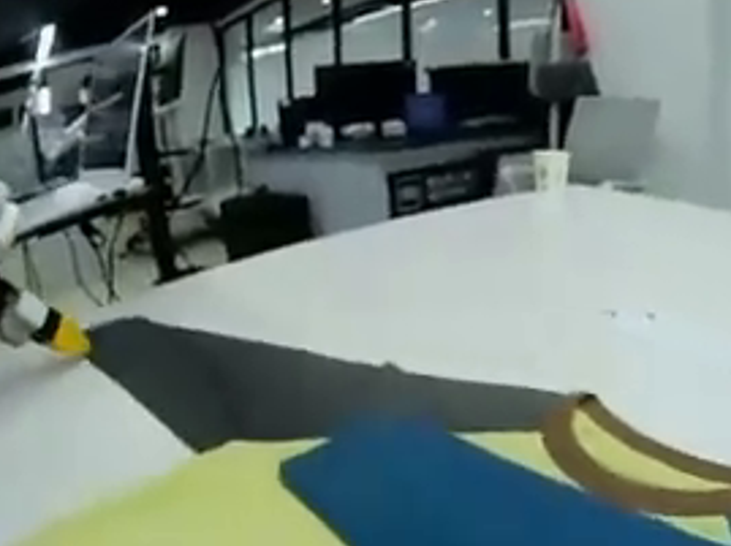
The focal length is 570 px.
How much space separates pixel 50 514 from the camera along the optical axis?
288 mm

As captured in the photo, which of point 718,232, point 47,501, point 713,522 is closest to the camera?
point 713,522

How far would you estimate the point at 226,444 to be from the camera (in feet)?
1.105

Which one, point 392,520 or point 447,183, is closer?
point 392,520

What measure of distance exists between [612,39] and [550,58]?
314 mm

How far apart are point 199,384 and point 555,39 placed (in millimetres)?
2593

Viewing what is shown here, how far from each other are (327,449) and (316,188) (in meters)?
2.494

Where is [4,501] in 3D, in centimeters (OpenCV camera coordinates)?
(-24.6, 13.2, 30.4)

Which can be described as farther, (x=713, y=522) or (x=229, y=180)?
(x=229, y=180)

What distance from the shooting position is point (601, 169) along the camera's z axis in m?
2.339

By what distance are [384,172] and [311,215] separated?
0.607m

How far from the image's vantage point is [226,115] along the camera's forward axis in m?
6.800

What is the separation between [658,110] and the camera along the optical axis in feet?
6.818

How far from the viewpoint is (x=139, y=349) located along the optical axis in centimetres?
51.6

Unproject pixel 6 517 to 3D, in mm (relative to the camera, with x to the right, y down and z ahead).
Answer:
(-233, 135, 287)

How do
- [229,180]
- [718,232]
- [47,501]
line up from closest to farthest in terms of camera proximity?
[47,501] < [718,232] < [229,180]

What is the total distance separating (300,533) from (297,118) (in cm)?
288.0

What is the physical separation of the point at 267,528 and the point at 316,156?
2.514m

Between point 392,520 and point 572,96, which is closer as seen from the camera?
point 392,520

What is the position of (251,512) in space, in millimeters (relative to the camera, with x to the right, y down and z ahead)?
(-62, 119, 273)

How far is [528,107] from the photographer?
2.983m

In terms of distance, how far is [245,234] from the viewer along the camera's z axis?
301.5 cm

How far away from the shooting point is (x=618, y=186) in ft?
6.653
